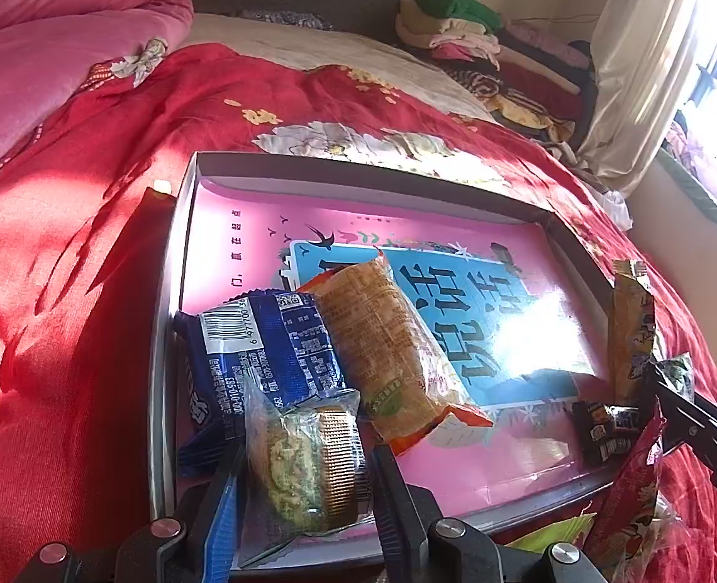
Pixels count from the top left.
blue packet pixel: (258, 358)
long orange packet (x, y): (383, 352)
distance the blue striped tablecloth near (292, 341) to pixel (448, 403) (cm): No blue striped tablecloth in view.
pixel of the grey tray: (165, 364)
